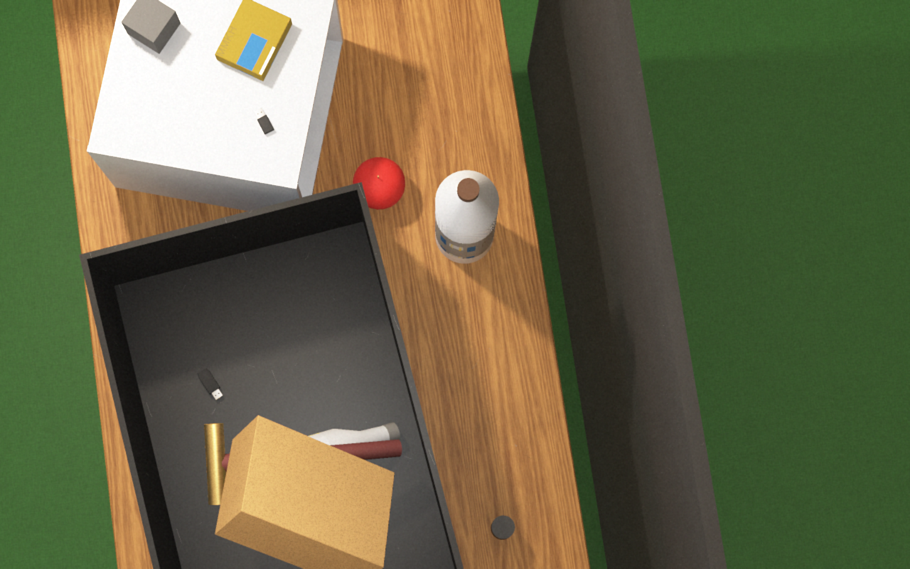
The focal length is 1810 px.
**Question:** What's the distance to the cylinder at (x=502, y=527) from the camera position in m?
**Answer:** about 2.60 m

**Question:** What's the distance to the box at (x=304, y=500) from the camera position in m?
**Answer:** about 2.38 m

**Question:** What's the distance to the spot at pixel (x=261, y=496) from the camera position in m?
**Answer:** about 2.35 m

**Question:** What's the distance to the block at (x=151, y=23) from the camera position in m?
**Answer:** about 2.48 m

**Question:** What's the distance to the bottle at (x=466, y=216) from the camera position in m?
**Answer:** about 2.46 m

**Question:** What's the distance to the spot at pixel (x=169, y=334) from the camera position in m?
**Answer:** about 2.69 m

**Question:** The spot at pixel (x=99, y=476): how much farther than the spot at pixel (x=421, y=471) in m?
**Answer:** about 0.87 m

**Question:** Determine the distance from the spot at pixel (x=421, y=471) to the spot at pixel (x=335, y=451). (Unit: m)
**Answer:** about 0.24 m

